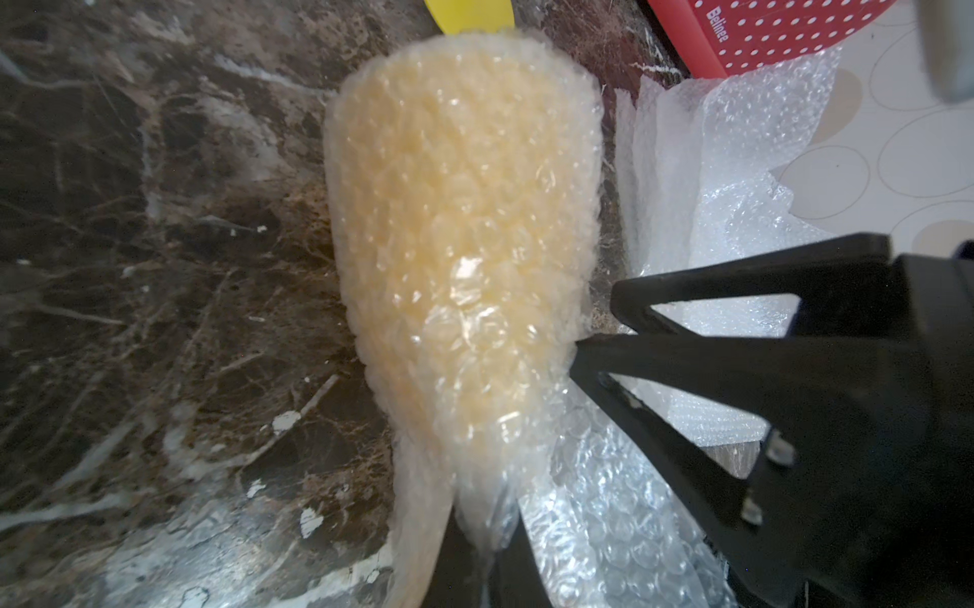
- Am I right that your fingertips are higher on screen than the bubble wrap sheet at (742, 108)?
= no
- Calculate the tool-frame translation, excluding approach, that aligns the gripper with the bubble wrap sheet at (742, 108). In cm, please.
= 18.2 to the right, then 9.5 up
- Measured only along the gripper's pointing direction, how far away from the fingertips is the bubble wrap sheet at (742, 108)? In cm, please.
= 20.7
